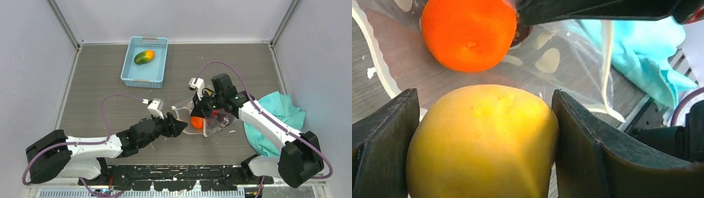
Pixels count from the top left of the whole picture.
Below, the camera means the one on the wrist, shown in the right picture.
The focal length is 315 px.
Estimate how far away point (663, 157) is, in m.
0.07
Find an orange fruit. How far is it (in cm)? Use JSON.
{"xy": [468, 24], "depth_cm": 22.9}
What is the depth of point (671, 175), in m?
0.05
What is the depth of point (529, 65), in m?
0.34
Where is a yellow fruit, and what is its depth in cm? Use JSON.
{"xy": [482, 163], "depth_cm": 10.2}
